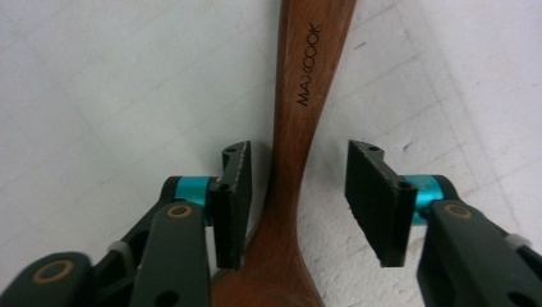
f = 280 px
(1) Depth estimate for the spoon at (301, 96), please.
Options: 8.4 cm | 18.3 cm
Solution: 8.4 cm
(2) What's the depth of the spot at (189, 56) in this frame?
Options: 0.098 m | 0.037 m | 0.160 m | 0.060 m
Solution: 0.098 m
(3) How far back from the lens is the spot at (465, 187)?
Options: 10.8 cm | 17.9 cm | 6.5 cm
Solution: 10.8 cm
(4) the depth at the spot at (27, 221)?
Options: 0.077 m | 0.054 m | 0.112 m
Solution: 0.112 m
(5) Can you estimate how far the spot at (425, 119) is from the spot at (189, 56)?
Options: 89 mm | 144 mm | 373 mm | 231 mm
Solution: 89 mm
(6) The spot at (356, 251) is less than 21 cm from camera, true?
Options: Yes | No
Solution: Yes
